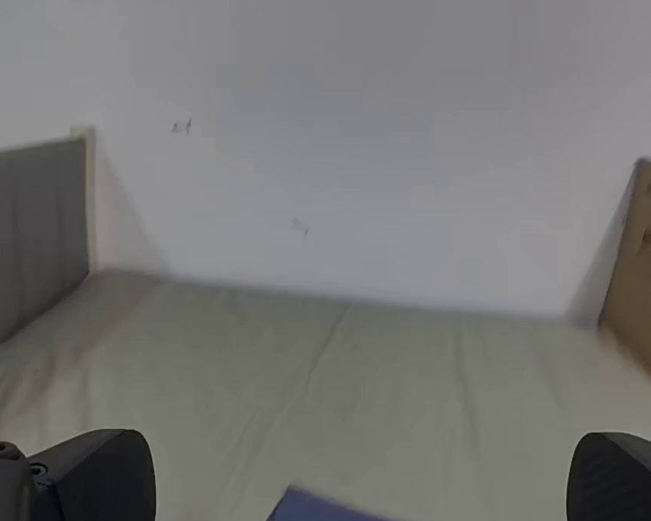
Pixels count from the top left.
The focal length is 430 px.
Checking: how far is the point at (524, 214) from my camera right now? Measure in inches. A rough figure will do.
Answer:
42 inches
Estimate the camera's range to the point at (332, 80). Measure in inches. A rough figure will do.
Answer:
39 inches
What depth does the camera see the point at (482, 439) at? Measure in inches. A rough figure will do.
Answer:
25 inches
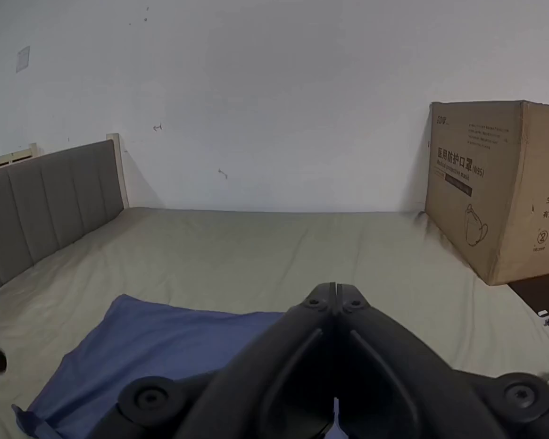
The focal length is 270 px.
Checking: how far is the point at (118, 121) from my camera right now? Measure in inches. A rough figure will do.
Answer:
48 inches
Estimate the camera's range to the point at (527, 50). Measure in inches. A rough figure will do.
Answer:
27 inches
What depth does the camera see the point at (469, 333) at? Measure in inches. A rough figure will do.
Answer:
17 inches
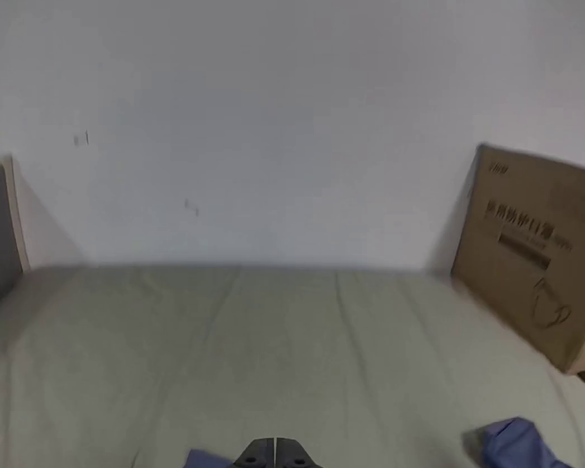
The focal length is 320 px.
Checking: how far is the point at (307, 92) from my camera right now? Measure in inches. A rough figure will do.
Answer:
34 inches
Estimate the camera's range to the point at (132, 463). Measure in inches. A rough figure will do.
Answer:
11 inches
What depth does the camera see the point at (67, 405) at? Measure in inches. A rough figure will do.
Answer:
14 inches
